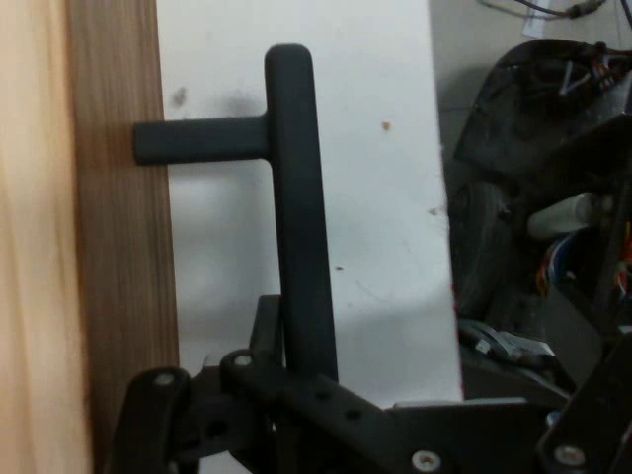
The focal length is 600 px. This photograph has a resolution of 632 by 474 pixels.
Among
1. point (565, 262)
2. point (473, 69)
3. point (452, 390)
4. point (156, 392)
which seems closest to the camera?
point (156, 392)

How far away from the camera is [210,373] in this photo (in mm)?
144

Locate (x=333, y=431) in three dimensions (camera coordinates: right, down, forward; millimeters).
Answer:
(3, 34, 103)

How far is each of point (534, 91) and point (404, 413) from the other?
611mm

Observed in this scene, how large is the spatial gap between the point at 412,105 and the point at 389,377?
0.111m

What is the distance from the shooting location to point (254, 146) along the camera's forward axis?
0.183m

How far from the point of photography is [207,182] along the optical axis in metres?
0.243

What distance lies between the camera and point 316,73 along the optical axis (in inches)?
9.73

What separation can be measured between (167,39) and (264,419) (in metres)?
0.177

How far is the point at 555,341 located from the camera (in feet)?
0.591

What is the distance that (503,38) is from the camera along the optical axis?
2.671ft

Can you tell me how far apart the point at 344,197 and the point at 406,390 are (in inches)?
3.20

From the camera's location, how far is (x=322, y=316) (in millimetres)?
169

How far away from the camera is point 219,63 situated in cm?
24.6

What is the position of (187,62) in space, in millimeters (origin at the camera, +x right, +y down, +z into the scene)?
(-53, -71, 246)

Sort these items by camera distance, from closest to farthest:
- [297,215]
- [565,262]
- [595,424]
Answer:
1. [595,424]
2. [297,215]
3. [565,262]

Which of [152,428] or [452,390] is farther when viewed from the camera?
[452,390]

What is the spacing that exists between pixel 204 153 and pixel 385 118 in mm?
93

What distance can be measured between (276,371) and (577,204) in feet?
1.708

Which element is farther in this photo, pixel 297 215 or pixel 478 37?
pixel 478 37

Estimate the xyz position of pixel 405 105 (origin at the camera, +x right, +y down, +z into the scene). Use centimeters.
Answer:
(3.6, -5.4, 24.6)

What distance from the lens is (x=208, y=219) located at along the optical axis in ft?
0.794

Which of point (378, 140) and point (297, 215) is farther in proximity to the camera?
point (378, 140)
